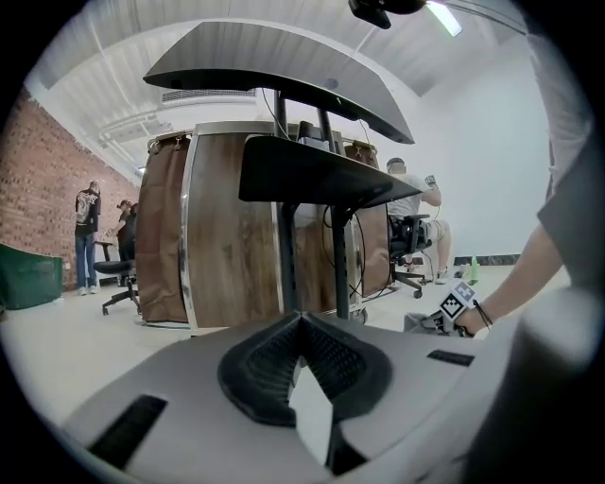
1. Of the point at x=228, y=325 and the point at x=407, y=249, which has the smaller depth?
point at x=228, y=325
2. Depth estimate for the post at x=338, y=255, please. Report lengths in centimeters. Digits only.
50.5
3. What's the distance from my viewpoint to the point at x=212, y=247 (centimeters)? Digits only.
49.0
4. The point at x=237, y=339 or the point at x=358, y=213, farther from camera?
point at x=358, y=213
